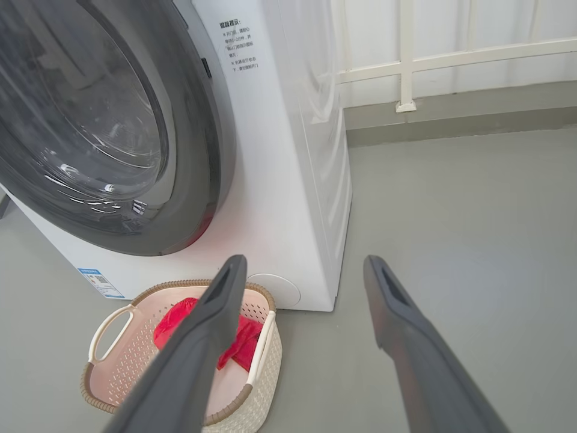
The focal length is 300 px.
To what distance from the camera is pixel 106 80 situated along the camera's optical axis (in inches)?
14.12

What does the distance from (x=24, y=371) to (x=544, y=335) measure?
99.4 centimetres

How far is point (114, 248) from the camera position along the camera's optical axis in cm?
49.3

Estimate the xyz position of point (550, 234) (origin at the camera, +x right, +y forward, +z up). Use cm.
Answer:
(53.3, 56.8, -3.8)

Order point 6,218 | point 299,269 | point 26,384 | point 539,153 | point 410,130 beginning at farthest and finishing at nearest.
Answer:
point 6,218
point 410,130
point 539,153
point 26,384
point 299,269

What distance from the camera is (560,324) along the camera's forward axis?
1.398 ft

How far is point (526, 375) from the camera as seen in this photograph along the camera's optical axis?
1.259 feet

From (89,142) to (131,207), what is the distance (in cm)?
11.9

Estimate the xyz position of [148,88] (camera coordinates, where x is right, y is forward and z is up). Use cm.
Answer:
(-14.5, 30.3, 13.3)

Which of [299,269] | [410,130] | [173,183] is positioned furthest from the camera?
[410,130]

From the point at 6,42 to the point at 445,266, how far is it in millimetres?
771

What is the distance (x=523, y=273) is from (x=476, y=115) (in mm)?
611

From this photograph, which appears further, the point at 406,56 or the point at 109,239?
the point at 406,56

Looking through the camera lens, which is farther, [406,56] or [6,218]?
[6,218]

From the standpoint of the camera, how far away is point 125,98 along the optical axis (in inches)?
14.52

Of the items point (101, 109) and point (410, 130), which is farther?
point (410, 130)

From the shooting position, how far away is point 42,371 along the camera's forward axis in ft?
1.994

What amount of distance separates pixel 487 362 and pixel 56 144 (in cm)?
73.6

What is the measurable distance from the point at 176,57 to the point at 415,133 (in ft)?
2.982

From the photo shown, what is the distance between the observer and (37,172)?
1.516 feet

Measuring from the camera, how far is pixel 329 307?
51.3 centimetres

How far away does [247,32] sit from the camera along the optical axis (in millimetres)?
277

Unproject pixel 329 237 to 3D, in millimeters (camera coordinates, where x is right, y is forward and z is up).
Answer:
(71, 505, -37)
